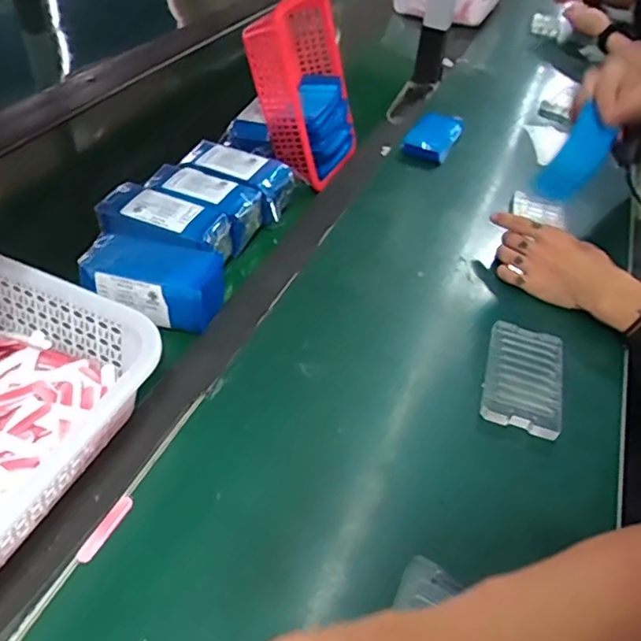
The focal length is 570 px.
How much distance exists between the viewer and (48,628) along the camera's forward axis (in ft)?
1.154

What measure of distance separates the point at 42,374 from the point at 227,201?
0.855 feet

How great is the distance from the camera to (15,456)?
0.414 metres

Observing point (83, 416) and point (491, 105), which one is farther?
point (491, 105)

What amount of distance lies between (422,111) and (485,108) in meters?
0.203

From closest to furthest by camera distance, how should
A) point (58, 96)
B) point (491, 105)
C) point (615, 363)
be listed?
point (615, 363)
point (491, 105)
point (58, 96)

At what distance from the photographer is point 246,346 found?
53.3 centimetres

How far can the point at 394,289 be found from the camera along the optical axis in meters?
0.628

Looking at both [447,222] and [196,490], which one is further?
[447,222]

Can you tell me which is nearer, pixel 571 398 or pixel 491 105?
pixel 571 398

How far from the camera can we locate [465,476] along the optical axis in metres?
0.461

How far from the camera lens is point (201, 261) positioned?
1.795ft

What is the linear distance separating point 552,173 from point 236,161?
1.560 feet

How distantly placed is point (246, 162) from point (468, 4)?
35.66 inches

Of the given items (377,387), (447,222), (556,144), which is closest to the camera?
(377,387)

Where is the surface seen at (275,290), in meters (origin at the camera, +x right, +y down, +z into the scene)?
(-0.048, -0.031, 0.598)

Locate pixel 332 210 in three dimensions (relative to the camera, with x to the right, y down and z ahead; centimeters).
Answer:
(1.5, -13.9, 71.7)

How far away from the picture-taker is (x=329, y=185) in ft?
2.490

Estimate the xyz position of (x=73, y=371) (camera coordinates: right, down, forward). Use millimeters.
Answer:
(-205, 42, 469)

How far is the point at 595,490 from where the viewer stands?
461 millimetres

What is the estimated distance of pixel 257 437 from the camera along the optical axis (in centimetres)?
46.7

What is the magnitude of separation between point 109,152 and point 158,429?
1.485 meters

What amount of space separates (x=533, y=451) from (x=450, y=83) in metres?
0.836
